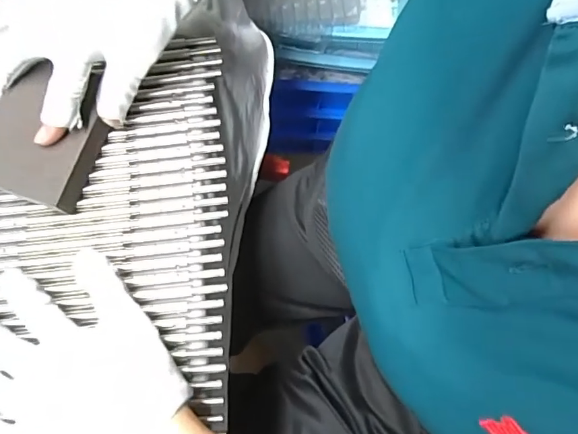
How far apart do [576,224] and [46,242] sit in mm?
314

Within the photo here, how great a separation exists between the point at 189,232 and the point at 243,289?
0.160 meters

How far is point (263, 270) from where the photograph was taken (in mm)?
484

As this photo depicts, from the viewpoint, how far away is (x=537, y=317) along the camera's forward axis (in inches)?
7.20

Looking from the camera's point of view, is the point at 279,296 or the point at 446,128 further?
the point at 279,296

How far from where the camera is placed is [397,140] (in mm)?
222

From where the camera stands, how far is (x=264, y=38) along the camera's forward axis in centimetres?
49.3

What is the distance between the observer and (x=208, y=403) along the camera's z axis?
0.310m

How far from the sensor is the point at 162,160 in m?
0.347

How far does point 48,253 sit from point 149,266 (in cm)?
7.2

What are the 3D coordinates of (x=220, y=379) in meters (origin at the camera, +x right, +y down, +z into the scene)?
(-0.045, 0.106, 0.313)

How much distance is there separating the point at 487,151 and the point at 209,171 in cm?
20.2

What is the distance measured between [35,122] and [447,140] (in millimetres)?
263

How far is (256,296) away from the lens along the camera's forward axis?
1.604ft

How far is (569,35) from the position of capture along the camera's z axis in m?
0.151

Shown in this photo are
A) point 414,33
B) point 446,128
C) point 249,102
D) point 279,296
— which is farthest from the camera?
point 279,296

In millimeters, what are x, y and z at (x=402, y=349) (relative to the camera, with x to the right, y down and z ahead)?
(54, 64, 234)

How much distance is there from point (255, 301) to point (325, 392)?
114 millimetres

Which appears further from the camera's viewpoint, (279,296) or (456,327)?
(279,296)

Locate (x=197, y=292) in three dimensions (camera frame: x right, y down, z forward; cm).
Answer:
(-6.2, 5.1, 32.6)

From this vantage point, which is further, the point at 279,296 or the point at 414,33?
the point at 279,296

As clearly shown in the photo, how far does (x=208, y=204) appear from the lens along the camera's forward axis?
1.117 feet

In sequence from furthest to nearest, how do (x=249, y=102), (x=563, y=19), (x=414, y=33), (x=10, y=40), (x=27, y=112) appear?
1. (x=249, y=102)
2. (x=10, y=40)
3. (x=27, y=112)
4. (x=414, y=33)
5. (x=563, y=19)
